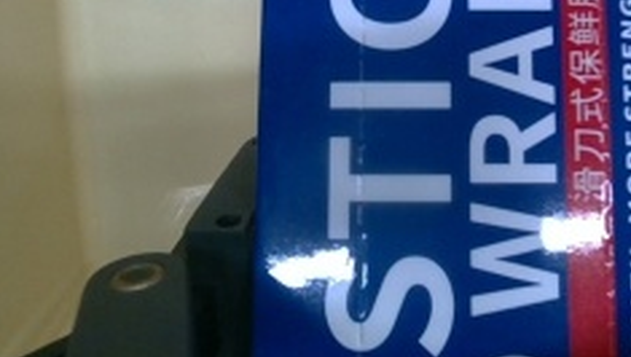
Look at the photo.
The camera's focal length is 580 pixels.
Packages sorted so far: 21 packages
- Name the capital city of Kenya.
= Nairobi
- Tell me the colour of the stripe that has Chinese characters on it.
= The stripe is red.
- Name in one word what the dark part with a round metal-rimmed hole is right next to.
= Box
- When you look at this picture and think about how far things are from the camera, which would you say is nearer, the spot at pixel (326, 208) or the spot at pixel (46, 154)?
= spot at pixel (326, 208)
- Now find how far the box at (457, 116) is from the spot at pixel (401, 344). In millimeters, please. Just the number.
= 29
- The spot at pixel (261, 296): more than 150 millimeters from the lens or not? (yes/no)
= No.
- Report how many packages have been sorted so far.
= 21 packages have been sorted so far.
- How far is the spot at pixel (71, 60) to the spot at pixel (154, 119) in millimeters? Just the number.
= 37
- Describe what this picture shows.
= A blue plastic wrap box with big white sideways letters and a red stripe is seen close up beside a dark gripper part, against a pale beige background.
